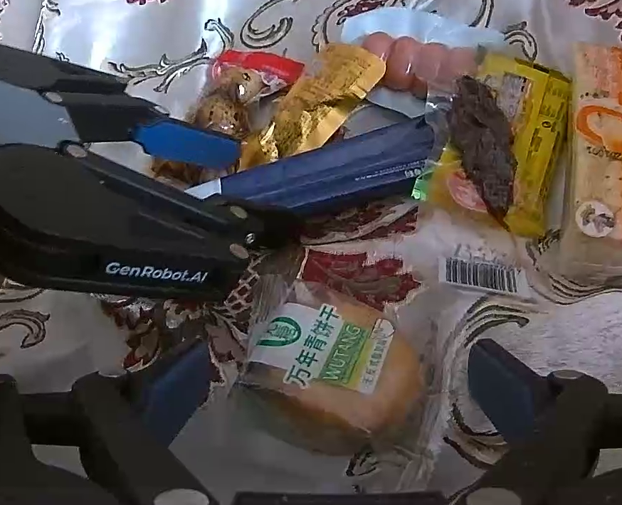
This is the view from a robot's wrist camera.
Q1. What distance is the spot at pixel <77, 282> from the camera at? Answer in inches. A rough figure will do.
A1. 5 in

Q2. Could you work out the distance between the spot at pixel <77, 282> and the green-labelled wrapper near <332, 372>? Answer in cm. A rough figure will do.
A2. 7 cm

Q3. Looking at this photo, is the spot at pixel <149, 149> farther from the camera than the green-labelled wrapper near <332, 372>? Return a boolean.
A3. true

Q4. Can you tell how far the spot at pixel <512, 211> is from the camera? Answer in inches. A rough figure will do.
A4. 8 in

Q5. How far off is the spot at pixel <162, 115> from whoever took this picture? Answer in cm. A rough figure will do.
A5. 22 cm

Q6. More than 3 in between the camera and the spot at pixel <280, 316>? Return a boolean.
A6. true

